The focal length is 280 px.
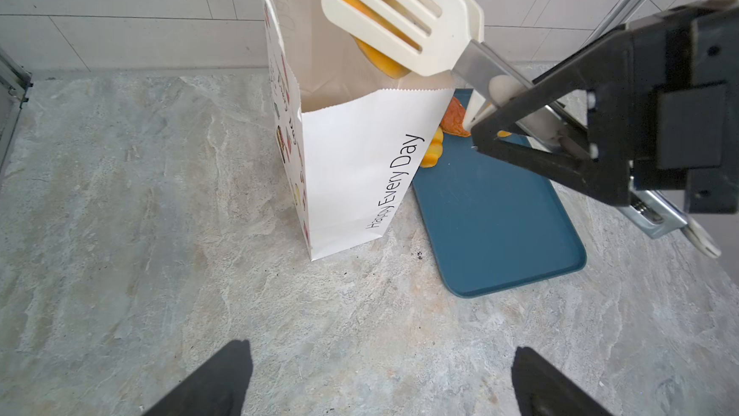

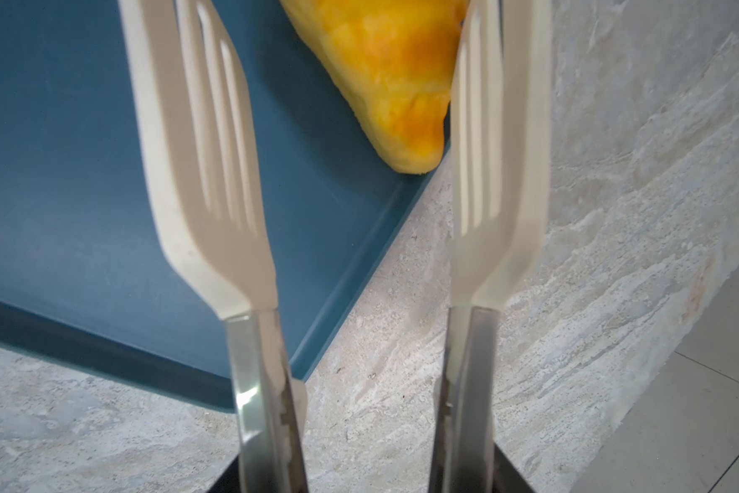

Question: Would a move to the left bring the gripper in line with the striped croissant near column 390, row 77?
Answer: No.

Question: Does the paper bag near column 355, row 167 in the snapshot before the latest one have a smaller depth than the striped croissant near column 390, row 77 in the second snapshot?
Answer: No.

